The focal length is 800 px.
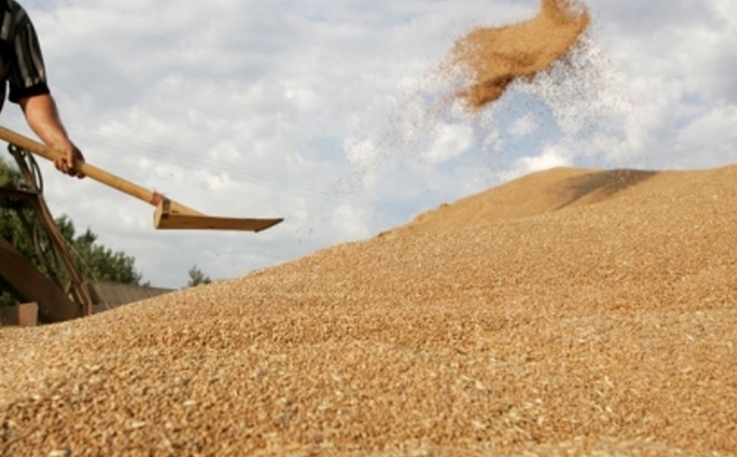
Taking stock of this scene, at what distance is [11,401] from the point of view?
71.9 inches

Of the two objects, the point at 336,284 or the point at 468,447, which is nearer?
the point at 468,447

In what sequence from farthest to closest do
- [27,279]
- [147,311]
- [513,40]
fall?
[513,40] > [27,279] > [147,311]

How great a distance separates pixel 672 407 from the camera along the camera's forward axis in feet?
7.05

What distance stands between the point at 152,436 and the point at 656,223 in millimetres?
4240

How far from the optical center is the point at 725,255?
14.5ft

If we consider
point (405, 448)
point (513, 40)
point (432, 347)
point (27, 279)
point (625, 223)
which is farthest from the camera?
point (513, 40)

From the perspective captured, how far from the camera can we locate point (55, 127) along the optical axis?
344 centimetres

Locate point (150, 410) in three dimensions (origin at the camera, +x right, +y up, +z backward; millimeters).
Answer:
(-490, -411, -1791)

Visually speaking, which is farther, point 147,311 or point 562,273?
point 562,273

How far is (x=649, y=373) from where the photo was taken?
2395 millimetres

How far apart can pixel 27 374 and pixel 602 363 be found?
1673 millimetres

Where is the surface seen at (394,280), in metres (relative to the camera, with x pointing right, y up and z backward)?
(0.14, -0.29, -4.42)

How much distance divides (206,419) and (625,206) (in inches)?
187

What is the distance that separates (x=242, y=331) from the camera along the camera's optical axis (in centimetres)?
257

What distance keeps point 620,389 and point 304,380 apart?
35.7 inches

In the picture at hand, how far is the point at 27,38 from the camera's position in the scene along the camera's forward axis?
3.52 meters

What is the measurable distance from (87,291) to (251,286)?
1.00m

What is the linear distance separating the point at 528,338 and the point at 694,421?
0.76 m

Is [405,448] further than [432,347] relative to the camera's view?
No

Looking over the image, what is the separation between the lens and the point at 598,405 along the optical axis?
2147 millimetres

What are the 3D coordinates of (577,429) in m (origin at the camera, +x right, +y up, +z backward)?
(0.51, -0.49, -1.98)

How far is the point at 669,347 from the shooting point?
261cm
